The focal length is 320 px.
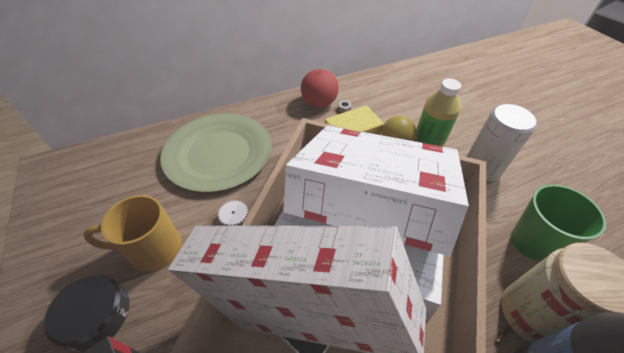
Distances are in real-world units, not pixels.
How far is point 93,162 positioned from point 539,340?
0.716 metres

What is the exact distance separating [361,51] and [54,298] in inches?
33.85

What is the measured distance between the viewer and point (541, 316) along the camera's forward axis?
0.355m

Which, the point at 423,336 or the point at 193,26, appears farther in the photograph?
the point at 193,26

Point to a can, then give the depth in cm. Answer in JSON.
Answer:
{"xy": [86, 312], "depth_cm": 38.2}

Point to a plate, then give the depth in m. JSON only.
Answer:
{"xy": [215, 152], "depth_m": 0.595}

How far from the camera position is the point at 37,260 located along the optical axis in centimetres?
46.0

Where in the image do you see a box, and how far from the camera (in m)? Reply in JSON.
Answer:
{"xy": [380, 186], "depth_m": 0.337}

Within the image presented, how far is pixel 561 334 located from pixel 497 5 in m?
1.041

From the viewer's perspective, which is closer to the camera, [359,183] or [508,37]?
[359,183]

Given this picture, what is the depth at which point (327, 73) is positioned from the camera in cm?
64.5

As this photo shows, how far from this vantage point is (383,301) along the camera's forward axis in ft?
0.740

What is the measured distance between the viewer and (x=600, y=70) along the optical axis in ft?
2.594

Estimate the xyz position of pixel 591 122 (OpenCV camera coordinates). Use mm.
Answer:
(583, -113, 666)

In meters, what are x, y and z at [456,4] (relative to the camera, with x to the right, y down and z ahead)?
(0.423, -0.505, 0.934)

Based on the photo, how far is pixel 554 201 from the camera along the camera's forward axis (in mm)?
460

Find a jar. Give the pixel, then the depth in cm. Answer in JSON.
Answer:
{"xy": [564, 290], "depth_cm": 32.2}

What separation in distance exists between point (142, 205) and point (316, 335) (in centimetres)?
29.7

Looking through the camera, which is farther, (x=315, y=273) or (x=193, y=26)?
(x=193, y=26)

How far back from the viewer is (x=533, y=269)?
37.6 centimetres

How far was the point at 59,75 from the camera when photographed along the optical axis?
2.101 ft
